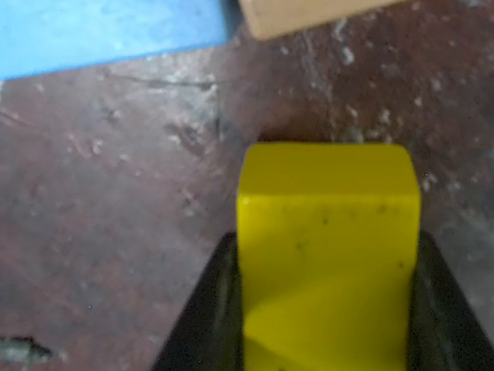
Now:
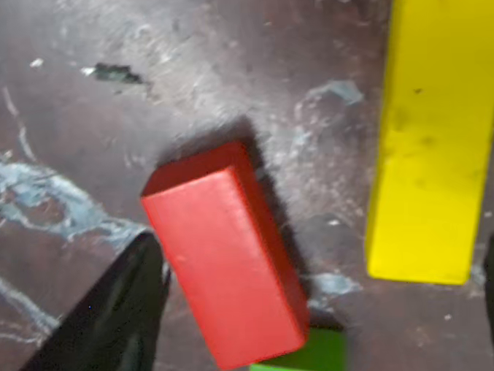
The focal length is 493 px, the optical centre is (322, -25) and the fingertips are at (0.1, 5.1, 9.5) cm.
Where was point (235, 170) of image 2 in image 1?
out of view
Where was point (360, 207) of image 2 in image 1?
out of view
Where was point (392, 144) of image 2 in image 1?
out of view
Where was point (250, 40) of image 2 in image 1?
[187, 294]
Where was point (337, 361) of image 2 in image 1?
out of view
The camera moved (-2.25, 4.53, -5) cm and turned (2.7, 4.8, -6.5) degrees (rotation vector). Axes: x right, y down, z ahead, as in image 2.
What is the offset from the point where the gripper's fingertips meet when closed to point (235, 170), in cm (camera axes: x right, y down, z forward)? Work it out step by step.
In image 1: out of view, so can't triangulate
Depth: about 14.2 cm
Right of the camera: about -2.5 cm
Down from the camera: about 5.2 cm
From the fingertips = (right, down, depth) - fingertips = (-2.5, 5.2, 14.2) - (0.1, 5.1, 9.5) = (-2.6, 0.1, 4.7) cm
Between the fingers? no
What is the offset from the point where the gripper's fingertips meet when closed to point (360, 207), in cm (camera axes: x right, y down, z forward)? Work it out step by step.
In image 1: out of view, so can't triangulate
Depth: about 15.9 cm
Right of the camera: about 1.2 cm
Down from the camera: about 7.0 cm
From the fingertips = (right, down, depth) - fingertips = (1.2, 7.0, 15.9) - (0.1, 5.1, 9.5) = (1.1, 1.9, 6.4) cm
Between the fingers? no
